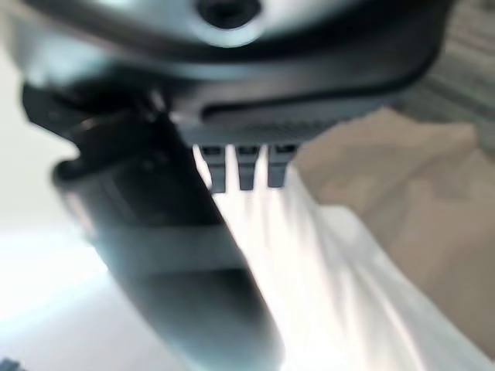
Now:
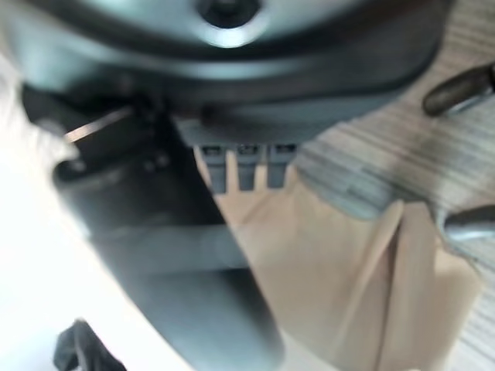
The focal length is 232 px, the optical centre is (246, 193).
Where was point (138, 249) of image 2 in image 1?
moved
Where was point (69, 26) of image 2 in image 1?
on the gripper
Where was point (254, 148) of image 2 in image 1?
on the gripper
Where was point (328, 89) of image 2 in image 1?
on the gripper
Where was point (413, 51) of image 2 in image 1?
on the gripper
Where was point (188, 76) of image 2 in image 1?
on the gripper
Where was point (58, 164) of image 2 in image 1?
on the gripper
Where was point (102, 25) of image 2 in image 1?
on the gripper
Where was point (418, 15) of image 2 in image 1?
on the gripper
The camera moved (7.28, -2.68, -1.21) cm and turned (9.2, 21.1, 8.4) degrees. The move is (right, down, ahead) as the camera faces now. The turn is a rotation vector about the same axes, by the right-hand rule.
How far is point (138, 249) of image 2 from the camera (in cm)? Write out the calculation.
Match in image 1: it moved, so can't triangulate
Depth by eye ≈ 6.8 cm
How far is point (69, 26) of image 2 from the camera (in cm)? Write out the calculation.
Match in image 1: it moves with the camera, so can't triangulate
Depth by eye ≈ 3.9 cm
